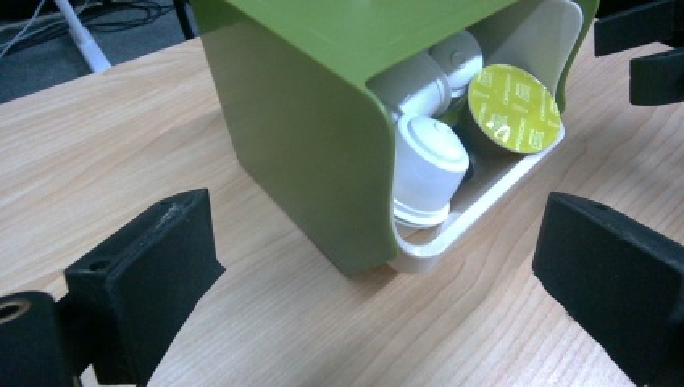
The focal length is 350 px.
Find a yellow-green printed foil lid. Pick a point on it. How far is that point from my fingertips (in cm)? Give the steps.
Where the fingertips would meet: at (371, 217), depth: about 11.4 cm
Yellow-green printed foil lid: at (515, 108), depth: about 18.1 cm
Forward = object depth - fingertip depth = 18.1 - 11.4 = 6.7 cm
Right of the fingertips: about 8.0 cm
Down from the fingertips: about -5.2 cm
Straight-line distance = sqrt(forward^2 + right^2 + down^2) = sqrt(6.7^2 + 8.0^2 + (-5.2)^2) = 11.7 cm
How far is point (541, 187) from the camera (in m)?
0.248
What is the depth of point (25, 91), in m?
1.311
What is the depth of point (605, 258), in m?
0.067
